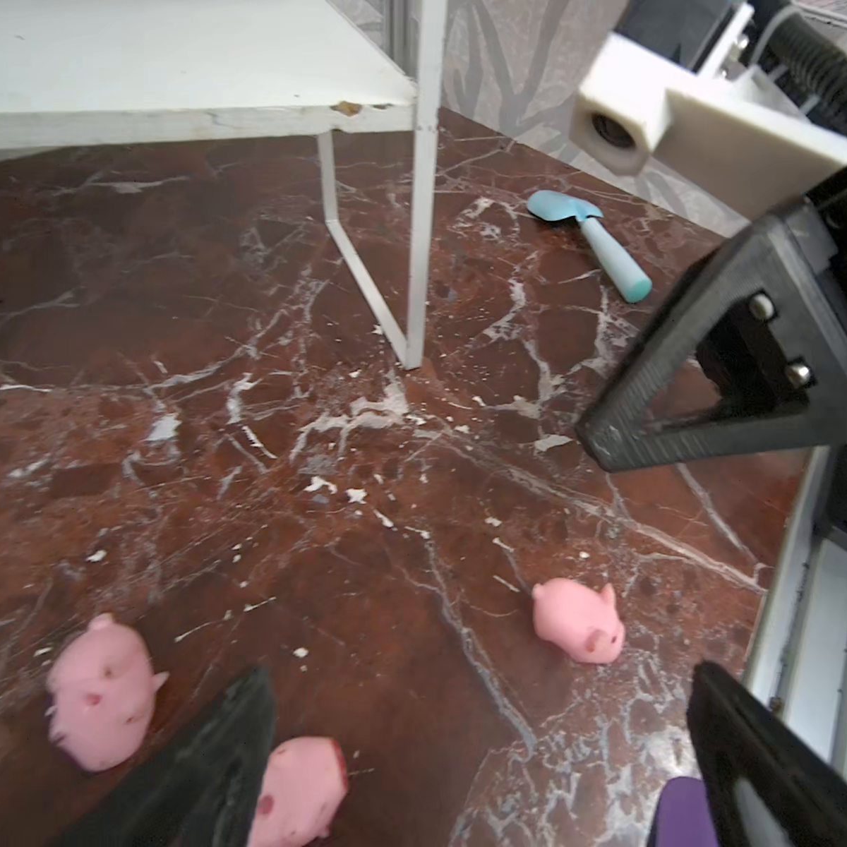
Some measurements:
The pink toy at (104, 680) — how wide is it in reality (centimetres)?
4.2 cm
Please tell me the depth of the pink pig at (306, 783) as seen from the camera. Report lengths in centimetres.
Roughly 17.2 cm.
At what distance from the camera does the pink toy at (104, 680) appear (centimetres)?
The depth is 17.8 cm.
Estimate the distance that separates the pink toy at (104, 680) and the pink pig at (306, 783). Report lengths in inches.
Approximately 3.3 in.
